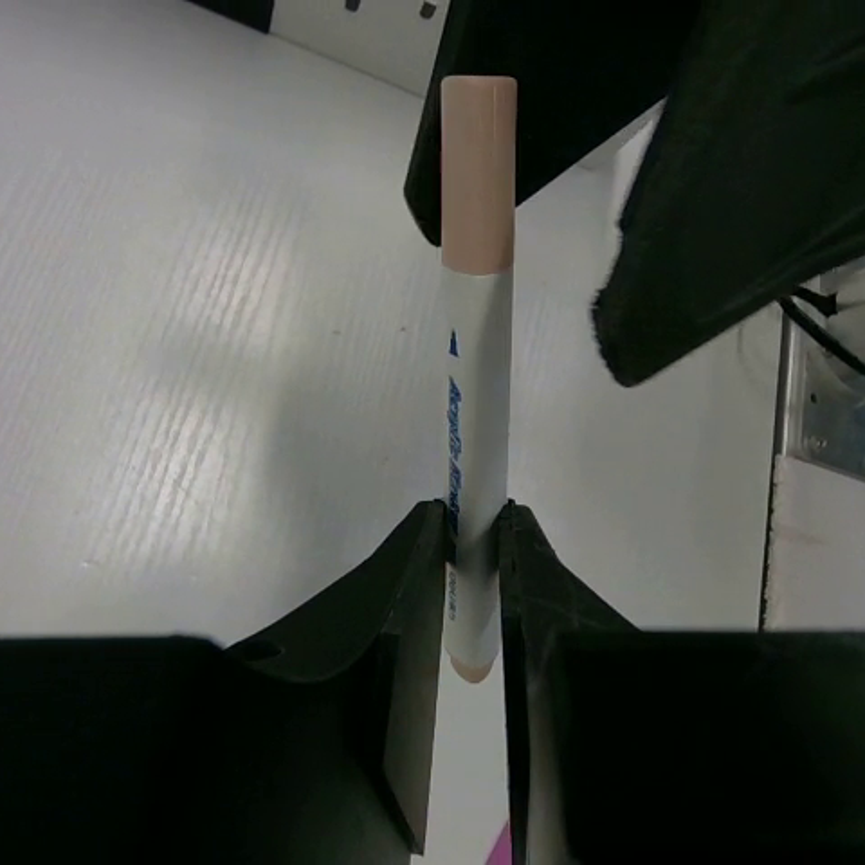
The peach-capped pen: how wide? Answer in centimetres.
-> 1.1 centimetres
